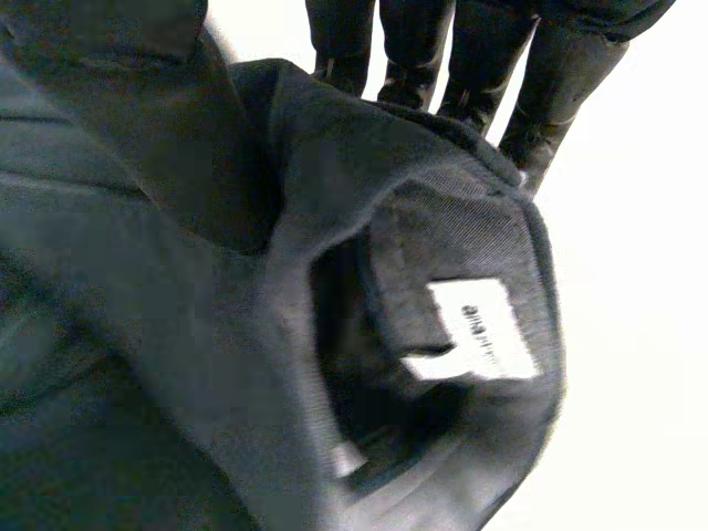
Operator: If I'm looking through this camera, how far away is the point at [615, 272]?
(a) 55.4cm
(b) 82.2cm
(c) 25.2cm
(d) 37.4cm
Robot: (a) 55.4cm
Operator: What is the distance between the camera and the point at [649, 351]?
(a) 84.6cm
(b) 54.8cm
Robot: (b) 54.8cm
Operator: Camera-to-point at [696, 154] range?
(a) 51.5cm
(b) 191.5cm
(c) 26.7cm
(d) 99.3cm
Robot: (a) 51.5cm
